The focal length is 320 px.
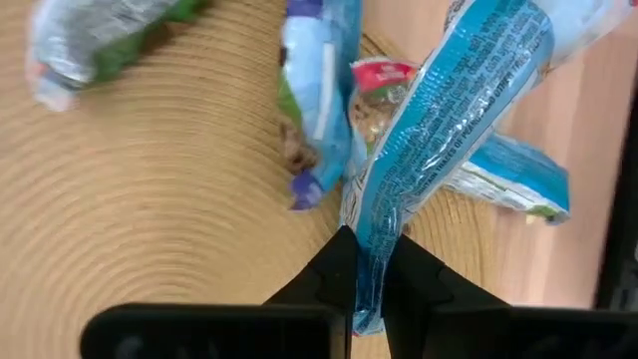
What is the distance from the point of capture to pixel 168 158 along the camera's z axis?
0.500ft

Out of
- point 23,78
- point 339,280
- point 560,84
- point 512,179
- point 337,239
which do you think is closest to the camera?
point 339,280

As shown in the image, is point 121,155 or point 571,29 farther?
point 121,155

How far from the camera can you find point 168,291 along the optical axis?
0.157m

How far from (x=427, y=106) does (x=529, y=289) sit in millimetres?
202

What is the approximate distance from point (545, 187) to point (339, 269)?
0.516 ft

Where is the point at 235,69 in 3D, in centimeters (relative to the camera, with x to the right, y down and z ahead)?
(-4.2, -5.5, 15.6)

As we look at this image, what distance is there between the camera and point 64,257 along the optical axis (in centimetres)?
14.5

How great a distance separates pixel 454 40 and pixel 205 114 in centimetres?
12.1

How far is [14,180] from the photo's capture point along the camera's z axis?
139 mm

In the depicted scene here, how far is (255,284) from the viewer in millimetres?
167

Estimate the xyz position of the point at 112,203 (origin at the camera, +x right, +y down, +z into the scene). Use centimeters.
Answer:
(-9.7, 1.0, 14.9)

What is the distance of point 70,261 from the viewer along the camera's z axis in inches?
5.74

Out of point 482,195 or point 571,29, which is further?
point 482,195

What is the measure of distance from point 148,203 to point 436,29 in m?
0.178

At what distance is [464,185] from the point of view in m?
0.180

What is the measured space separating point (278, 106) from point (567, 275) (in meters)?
0.226

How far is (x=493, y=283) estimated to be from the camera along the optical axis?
8.07 inches

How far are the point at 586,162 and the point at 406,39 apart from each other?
0.152 metres

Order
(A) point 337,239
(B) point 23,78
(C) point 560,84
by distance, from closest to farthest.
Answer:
(A) point 337,239
(B) point 23,78
(C) point 560,84

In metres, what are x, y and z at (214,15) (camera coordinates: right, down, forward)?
(-0.051, -0.079, 0.152)

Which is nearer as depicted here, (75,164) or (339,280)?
(339,280)

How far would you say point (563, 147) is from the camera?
0.209 metres
